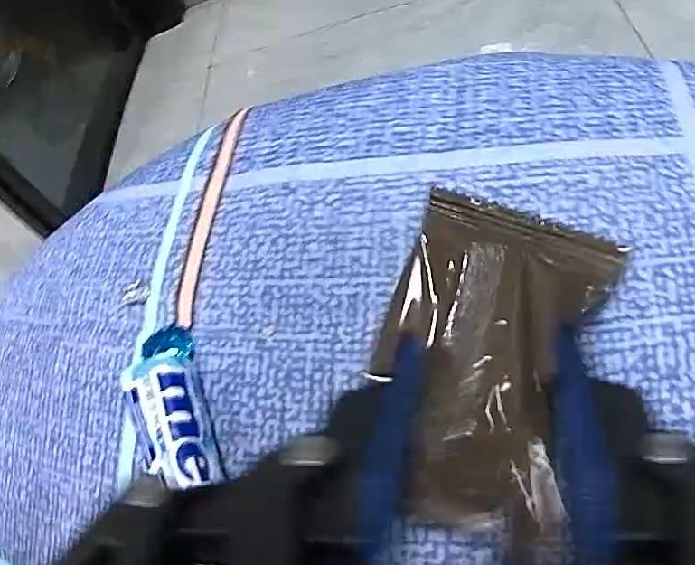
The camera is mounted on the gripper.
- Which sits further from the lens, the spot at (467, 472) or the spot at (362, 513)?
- The spot at (467, 472) is further away.
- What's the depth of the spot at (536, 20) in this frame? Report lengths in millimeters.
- Looks like 946mm.
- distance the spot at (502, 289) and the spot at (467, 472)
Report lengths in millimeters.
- It's about 46mm.
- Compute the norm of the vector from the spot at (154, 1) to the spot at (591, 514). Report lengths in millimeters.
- My estimate is 1577mm.
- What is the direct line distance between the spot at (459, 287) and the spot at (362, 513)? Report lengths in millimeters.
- My estimate is 74mm.
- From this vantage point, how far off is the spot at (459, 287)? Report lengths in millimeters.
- Looks like 137mm.
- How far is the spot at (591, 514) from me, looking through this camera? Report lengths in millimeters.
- Maybe 69mm.
